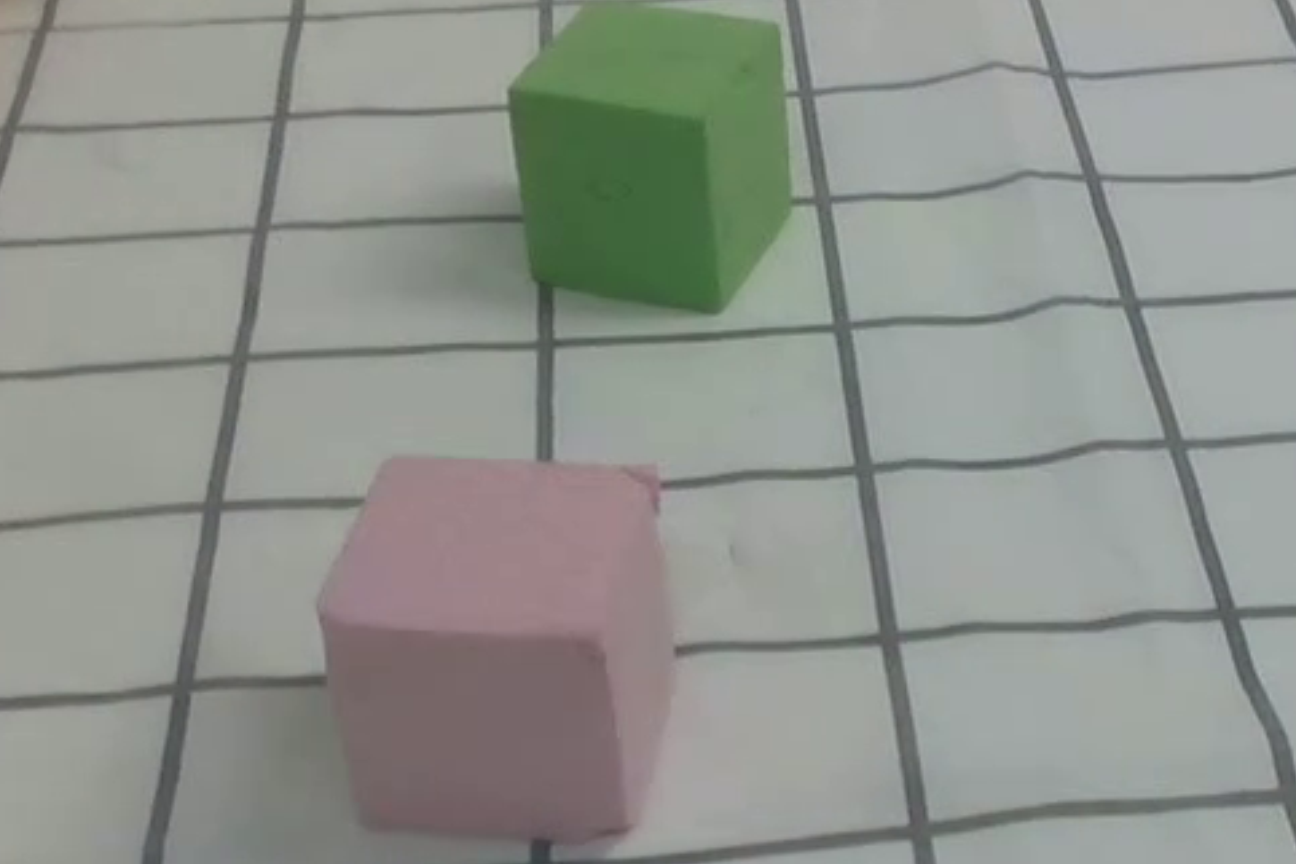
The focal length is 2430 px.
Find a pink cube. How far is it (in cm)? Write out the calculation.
Pixel: (500, 599)
Edges: (486, 836), (505, 464)
Apparent size = sqrt((505 - 486)**2 + (836 - 464)**2) = 372 px
True size ~ 4.6 cm
Distance from the camera = focal length * true size / apparent size = 2430 * 4.6 / 372 = 30.0 cm
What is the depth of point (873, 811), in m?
0.308
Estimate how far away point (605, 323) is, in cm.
39.1
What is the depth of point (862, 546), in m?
0.348
